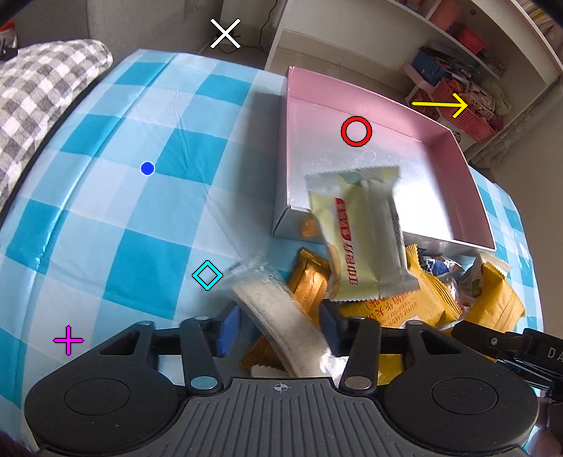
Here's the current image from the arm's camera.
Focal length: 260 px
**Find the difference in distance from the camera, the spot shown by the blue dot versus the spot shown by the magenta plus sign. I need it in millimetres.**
It's 67 mm deeper.

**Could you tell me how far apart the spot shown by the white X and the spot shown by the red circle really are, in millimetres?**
approx 946 mm

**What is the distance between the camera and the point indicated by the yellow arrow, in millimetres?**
I'd say 700 mm.

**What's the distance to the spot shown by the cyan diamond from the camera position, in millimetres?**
Somewhere near 180 mm.

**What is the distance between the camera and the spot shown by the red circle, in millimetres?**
About 290 mm from the camera.

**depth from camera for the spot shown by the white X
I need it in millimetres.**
806 mm.

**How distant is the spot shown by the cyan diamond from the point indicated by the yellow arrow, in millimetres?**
Around 1045 mm.

